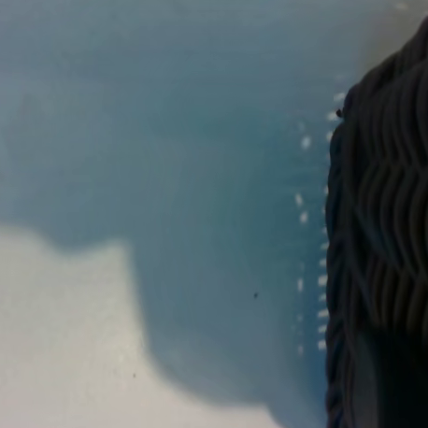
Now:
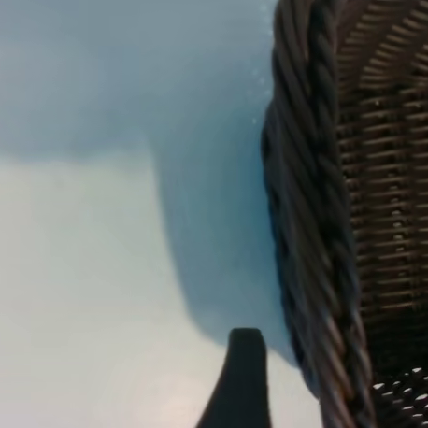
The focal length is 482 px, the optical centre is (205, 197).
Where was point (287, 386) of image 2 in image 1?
out of view
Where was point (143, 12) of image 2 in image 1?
out of view
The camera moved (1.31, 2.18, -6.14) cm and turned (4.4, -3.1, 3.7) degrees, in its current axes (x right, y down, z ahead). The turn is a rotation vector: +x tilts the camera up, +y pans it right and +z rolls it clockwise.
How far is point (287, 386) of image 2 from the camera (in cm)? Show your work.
Match in image 1: out of view, so can't triangulate
Estimated depth ≈ 22.4 cm
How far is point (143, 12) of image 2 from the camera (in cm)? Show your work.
Match in image 1: out of view, so can't triangulate
Estimated depth ≈ 17.9 cm
